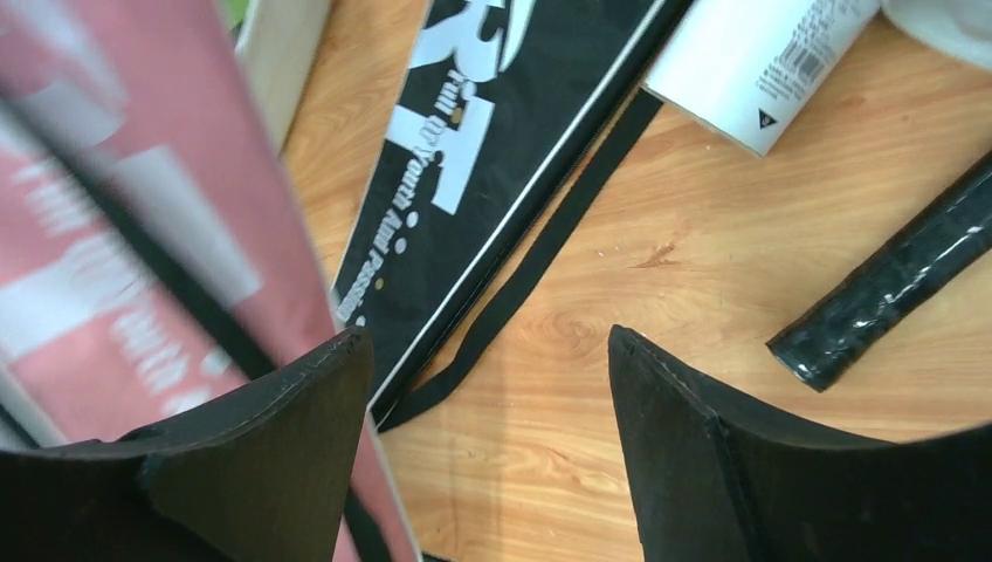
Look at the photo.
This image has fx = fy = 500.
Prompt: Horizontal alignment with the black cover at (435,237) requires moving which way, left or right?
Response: left

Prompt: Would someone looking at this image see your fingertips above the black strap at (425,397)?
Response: yes

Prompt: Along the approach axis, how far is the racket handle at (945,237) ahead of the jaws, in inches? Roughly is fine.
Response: 2 in

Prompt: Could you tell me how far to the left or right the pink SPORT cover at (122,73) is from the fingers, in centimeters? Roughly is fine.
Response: 17 cm left

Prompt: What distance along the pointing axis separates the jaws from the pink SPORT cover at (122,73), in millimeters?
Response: 149 mm

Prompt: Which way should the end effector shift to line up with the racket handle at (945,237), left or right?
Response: right

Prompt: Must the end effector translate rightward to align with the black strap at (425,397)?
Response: no

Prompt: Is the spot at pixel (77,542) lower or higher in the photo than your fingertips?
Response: lower

